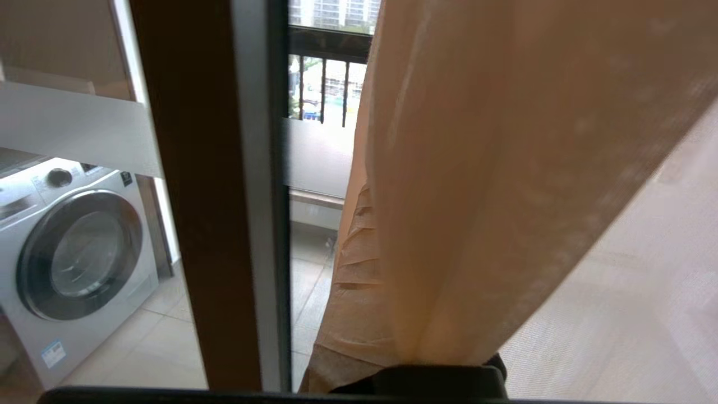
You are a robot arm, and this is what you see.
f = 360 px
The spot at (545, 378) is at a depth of 131.6 centimetres.
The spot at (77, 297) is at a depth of 121.6 centimetres.
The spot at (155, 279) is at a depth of 157.4 centimetres.
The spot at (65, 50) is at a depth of 110.0 centimetres.
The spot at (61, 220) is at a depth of 110.0 centimetres.
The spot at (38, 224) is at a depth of 104.7 centimetres.
